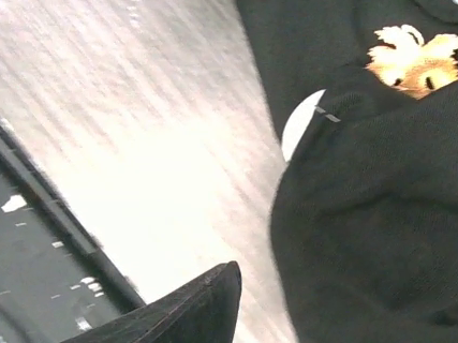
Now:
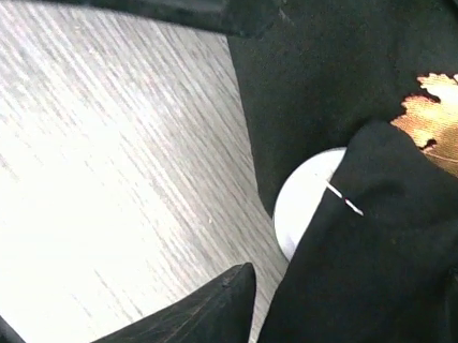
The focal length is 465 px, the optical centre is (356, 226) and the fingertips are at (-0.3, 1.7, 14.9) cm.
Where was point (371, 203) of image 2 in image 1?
[346, 111]
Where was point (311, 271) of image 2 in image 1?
[304, 162]
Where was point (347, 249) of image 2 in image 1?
[327, 143]
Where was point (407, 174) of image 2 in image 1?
[372, 91]
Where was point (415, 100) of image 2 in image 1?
[377, 49]
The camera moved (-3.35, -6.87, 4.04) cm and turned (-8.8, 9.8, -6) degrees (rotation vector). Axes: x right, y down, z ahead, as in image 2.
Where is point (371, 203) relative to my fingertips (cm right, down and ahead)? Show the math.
Same point in image 1: (346, 111)
Lens distortion: small
With the camera's turn undone = (346, 111) rotated by (8.8, -9.8, 6) degrees = (280, 24)
Disparity in y = 24 - 203 = -179 px
Pixels from centre = 24 - 226 = -202 px
Depth = (focal length · move down - pixels from centre · move ahead) / disparity = (465 · (-6.87) - (-202) · 4.04) / (-179) = (-3194.55 - (-816.08)) / (-179) = -2378.47 / (-179) = 13.3 cm
Right of the camera = (x - centre x) · depth / focal length = (371 - 356) · 13.3 / 465 = 0.4 cm
Down from the camera = (y - centre y) · depth / focal length = (203 - 226) · 13.3 / 465 = -0.7 cm
Offset = (right, down, depth) - fingertips = (0.4, -0.7, 13.3) - (-0.3, 1.7, 14.9) = (0.7, -2.4, -1.6) cm
Between the fingers? no
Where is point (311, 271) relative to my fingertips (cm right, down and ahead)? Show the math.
Same point in image 1: (304, 162)
Lens distortion: small
With the camera's turn undone = (304, 162) rotated by (8.8, -9.8, 6) degrees = (229, 74)
Disparity in y = 74 - 271 = -197 px
Pixels from centre = 74 - 226 = -152 px
Depth = (focal length · move down - pixels from centre · move ahead) / disparity = (465 · (-6.87) - (-152) · 4.04) / (-197) = (-3194.55 - (-614.08)) / (-197) = -2580.47 / (-197) = 13.1 cm
Right of the camera = (x - centre x) · depth / focal length = (311 - 356) · 13.1 / 465 = -1.3 cm
Down from the camera = (y - centre y) · depth / focal length = (271 - 226) · 13.1 / 465 = 1.3 cm
Offset = (right, down, depth) - fingertips = (-1.3, 1.3, 13.1) - (-0.3, 1.7, 14.9) = (-1.0, -0.4, -1.8) cm
Between the fingers? maybe
